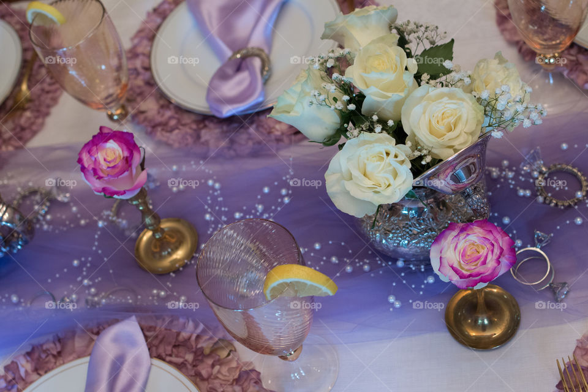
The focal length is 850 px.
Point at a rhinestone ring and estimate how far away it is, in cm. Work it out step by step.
Position in the image: (255, 54)
Opposite edges: (239, 49), (270, 68)
Size in the image = √((270 − 239)² + (68 − 49)²) = 36 px
True size ≈ 4.2 cm
Distance = focal length × true size ÷ size in the image = 850 × 4.2 ÷ 36 = 99.2 cm
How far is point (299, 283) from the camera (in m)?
0.697
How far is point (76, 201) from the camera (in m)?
0.944
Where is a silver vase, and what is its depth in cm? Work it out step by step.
Position in the image: (432, 205)
Opposite edges: (376, 248), (489, 139)
Size in the image = √((489 − 376)² + (248 − 139)²) = 157 px
True size ≈ 14.5 cm
Distance = focal length × true size ÷ size in the image = 850 × 14.5 ÷ 157 = 78.5 cm
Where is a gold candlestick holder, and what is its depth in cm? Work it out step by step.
Position in the image: (162, 239)
Opposite edges: (136, 194), (179, 267)
Size in the image = √((179 − 136)² + (267 − 194)²) = 85 px
True size ≈ 8.9 cm
Distance = focal length × true size ÷ size in the image = 850 × 8.9 ÷ 85 = 89.0 cm
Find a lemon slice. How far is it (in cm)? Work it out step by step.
Position in the image: (297, 282)
Opposite edges: (265, 280), (336, 285)
Size in the image = √((336 − 265)² + (285 − 280)²) = 71 px
True size ≈ 5.8 cm
Distance = focal length × true size ÷ size in the image = 850 × 5.8 ÷ 71 = 69.4 cm
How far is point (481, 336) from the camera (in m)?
0.781
